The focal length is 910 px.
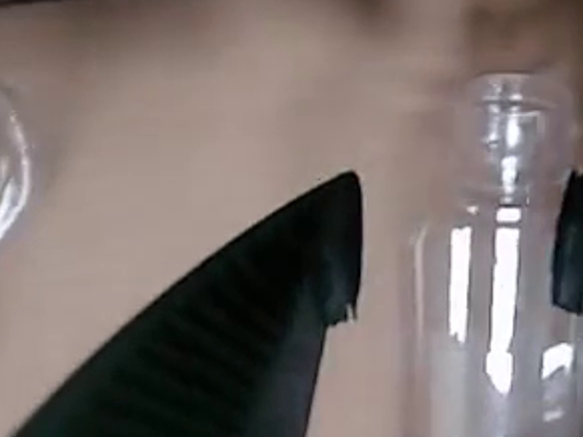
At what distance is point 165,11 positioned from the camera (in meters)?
0.16

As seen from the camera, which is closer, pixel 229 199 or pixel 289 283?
pixel 289 283

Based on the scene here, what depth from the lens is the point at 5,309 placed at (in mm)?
182

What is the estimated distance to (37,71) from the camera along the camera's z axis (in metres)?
0.16

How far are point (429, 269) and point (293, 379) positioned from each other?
84mm

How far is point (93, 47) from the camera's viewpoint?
0.17m

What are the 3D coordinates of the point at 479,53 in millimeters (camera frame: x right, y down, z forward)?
(37, -33, 176)

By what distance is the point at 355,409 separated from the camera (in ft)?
0.68

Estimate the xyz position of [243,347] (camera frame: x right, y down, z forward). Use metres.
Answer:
(-0.005, 0.015, 0.108)

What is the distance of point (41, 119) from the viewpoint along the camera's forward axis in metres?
0.17

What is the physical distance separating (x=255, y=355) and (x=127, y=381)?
14 mm

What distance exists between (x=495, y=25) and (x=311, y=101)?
0.04 m

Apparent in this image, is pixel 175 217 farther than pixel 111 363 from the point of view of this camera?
Yes

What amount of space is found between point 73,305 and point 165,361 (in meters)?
0.08

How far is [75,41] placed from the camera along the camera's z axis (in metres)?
0.16

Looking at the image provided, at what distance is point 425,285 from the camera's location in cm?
19.5

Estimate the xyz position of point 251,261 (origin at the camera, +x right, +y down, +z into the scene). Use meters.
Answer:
(-0.005, 0.005, 0.121)

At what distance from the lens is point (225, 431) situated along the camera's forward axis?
0.10m

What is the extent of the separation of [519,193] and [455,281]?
0.03 meters
